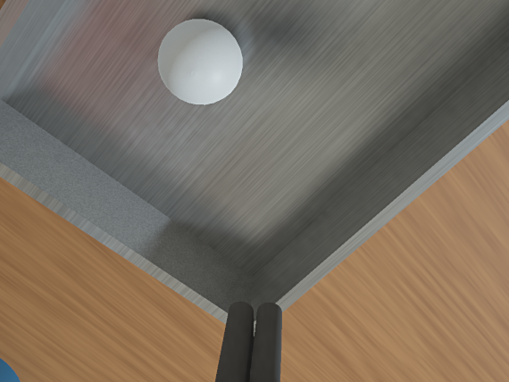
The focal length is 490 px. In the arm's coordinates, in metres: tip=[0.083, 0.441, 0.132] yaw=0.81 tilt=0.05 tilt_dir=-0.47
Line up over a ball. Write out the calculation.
Ball: at (200, 62)
Where the gripper would land: (273, 124)
Gap right in the picture: about -0.031 m
Gap up in the picture: about 0.042 m
Picture right, in the arm's axes = (cos(yaw), sin(yaw)) = (cos(0.81), sin(0.81)) = (0.689, 0.724)
Picture up, in the arm's axes = (-sin(yaw), cos(yaw)) = (-0.724, 0.689)
Move = gap right * picture right + gap up * picture up = -0.031 * (0.689, 0.724) + 0.042 * (-0.724, 0.689) = (-0.052, 0.006) m
New position = tip + move = (0.083, 0.441) + (-0.052, 0.006) = (0.031, 0.447) m
Distance to move = sqrt((-0.052)^2 + 0.006^2) = 0.052 m
Lined up to begin with (within 0.02 m)? 0.052 >= 0.02, so no
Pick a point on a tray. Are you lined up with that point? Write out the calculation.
Tray: at (298, 118)
Where the gripper would land: (273, 124)
Gap right in the picture: about 0.014 m
Gap up in the picture: about 0.004 m
Picture right, in the arm's axes = (cos(yaw), sin(yaw)) = (cos(0.81), sin(0.81)) = (0.689, 0.724)
Picture up, in the arm's axes = (-sin(yaw), cos(yaw)) = (-0.724, 0.689)
Move = gap right * picture right + gap up * picture up = 0.014 * (0.689, 0.724) + 0.004 * (-0.724, 0.689) = (0.007, 0.013) m
New position = tip + move = (0.083, 0.441) + (0.007, 0.013) = (0.090, 0.454) m
Distance to move = sqrt(0.007^2 + 0.013^2) = 0.015 m
Lined up (within 0.02 m)? 0.015 < 0.02, so yes
